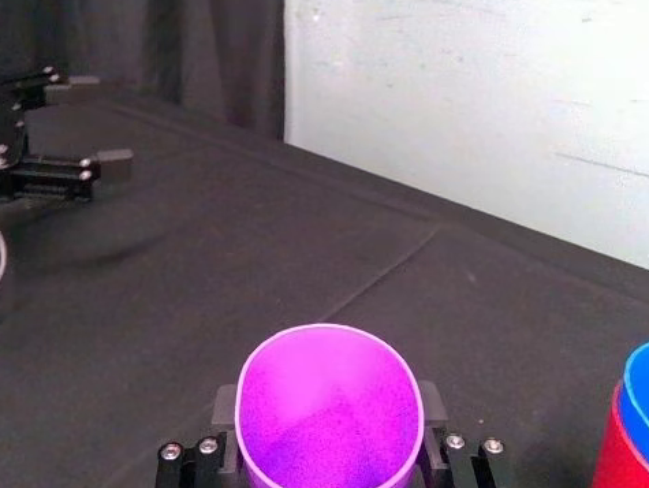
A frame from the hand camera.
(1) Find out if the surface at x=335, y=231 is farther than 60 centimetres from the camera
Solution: No.
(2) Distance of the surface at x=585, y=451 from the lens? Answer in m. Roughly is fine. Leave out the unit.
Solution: 0.25
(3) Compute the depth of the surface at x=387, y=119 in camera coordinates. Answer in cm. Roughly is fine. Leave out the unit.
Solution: 82
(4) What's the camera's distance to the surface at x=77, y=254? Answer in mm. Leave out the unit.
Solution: 372
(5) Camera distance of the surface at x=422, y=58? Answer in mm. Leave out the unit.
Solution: 739
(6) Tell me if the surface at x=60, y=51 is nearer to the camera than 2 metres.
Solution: Yes.
